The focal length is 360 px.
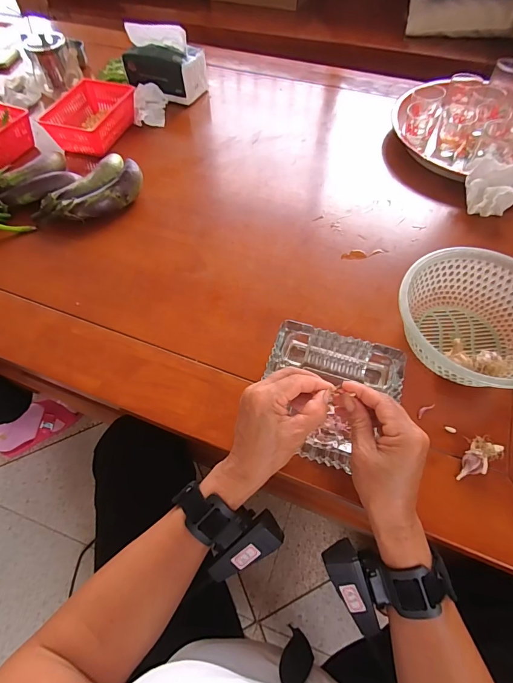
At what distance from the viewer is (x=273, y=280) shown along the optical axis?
516 millimetres

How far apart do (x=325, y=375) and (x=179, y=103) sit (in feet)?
2.166

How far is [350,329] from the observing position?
1.554 feet

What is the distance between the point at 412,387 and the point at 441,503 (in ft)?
0.411

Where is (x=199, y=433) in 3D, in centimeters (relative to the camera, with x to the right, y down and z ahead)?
(-6.3, 10.2, 40.7)

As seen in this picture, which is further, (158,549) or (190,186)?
(190,186)

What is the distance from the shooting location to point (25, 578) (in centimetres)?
78.3

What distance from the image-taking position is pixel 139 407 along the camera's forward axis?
418mm

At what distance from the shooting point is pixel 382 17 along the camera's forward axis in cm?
136.6

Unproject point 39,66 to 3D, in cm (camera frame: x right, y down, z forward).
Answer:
(-43.1, -54.6, 72.2)

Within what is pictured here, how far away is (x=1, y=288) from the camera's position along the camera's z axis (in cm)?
51.6

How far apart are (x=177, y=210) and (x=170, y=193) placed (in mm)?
45

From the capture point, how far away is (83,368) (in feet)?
1.469

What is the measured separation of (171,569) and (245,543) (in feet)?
0.213

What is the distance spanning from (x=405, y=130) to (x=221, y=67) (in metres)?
0.450

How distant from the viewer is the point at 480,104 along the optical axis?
651mm

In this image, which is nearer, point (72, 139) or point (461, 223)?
point (461, 223)

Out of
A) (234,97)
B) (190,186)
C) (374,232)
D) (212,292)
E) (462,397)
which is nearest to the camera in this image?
(462,397)

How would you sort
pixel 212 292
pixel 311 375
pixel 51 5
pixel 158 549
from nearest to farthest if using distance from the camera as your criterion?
1. pixel 158 549
2. pixel 311 375
3. pixel 212 292
4. pixel 51 5

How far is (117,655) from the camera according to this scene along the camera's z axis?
0.894 feet

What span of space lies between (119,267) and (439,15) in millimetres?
1357

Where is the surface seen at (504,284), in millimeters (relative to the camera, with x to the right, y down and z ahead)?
(308, -71, 453)

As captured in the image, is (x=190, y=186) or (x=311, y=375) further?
(x=190, y=186)
